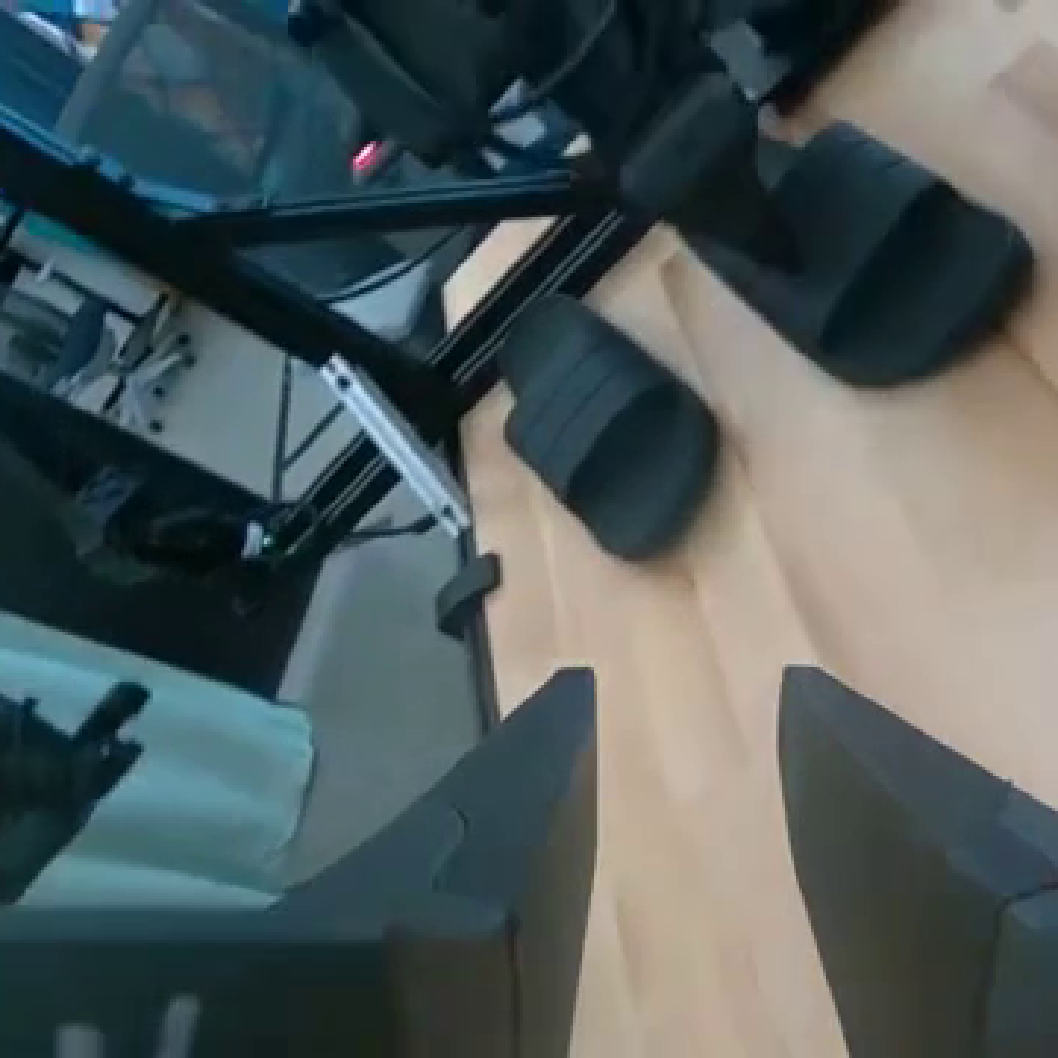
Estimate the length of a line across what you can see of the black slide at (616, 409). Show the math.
Actual size ≈ 8.6 cm
Endpoints: (545, 481), (659, 367)
Size in pixels = √((659 − 545)² + (481 − 367)²) = 161 px
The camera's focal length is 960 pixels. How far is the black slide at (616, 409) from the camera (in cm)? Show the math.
Depth = focal length × actual size ÷ size in pixels = 960 × 8.6 ÷ 161 = 51.3 cm
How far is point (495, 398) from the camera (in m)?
0.70
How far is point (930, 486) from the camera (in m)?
0.40
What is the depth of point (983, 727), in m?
0.34
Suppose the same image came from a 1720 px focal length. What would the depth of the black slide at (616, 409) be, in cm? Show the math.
Depth = focal length × actual size ÷ size in pixels = 1720 × 8.6 ÷ 161 = 91.9 cm
